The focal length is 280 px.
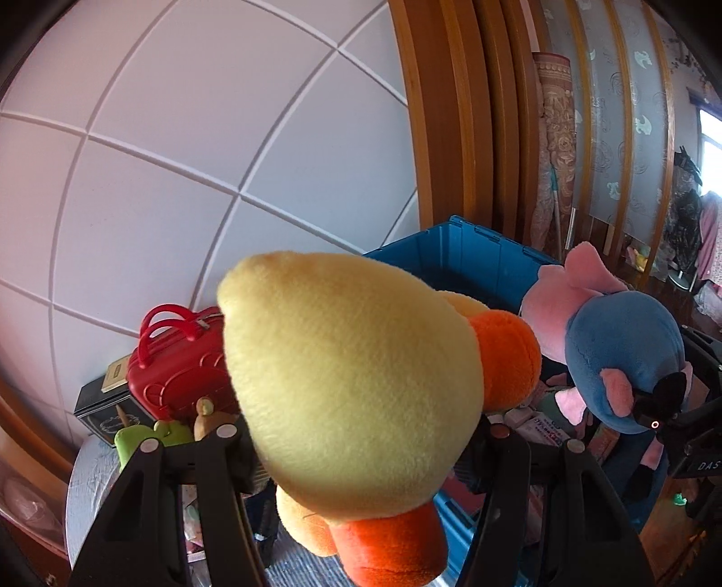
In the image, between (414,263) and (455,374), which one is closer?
(455,374)

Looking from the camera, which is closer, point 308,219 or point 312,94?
point 312,94

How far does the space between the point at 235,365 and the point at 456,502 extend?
0.20 m

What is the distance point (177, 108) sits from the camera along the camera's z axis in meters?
0.36

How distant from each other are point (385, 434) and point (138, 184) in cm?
64.5

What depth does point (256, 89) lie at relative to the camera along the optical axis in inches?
16.63

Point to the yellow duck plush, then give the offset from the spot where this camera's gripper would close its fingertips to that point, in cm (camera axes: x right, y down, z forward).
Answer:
[352, 384], offset (-0.2, -1.8, -7.3)

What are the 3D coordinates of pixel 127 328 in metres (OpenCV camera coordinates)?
(-0.593, 0.056, 0.517)

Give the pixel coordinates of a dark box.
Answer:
(104,416)

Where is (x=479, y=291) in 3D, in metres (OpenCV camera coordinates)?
(0.255, -0.031, 0.558)

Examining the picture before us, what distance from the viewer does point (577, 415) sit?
19.3cm

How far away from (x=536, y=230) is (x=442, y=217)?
0.48 metres

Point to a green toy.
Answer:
[132, 436]

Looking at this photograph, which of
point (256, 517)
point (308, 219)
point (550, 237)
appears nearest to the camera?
point (256, 517)

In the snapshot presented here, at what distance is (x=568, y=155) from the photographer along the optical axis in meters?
0.73

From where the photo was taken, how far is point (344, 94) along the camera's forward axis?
1.676ft

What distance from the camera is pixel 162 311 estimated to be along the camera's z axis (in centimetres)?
48.6

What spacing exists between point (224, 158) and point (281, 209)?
184 mm

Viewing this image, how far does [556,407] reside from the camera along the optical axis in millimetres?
377

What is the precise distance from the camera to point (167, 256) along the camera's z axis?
50.8cm
